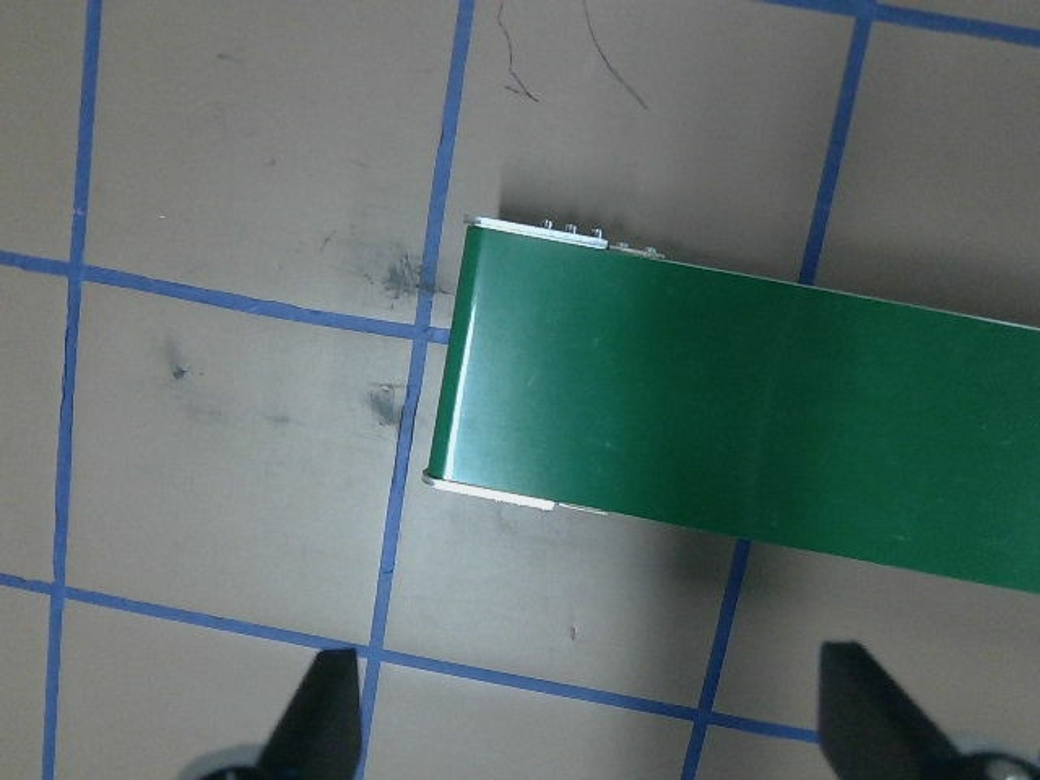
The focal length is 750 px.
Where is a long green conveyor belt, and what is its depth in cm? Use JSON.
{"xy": [792, 415], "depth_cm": 42.2}
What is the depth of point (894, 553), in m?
0.430
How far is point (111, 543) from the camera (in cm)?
54.3
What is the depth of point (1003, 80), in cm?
45.3
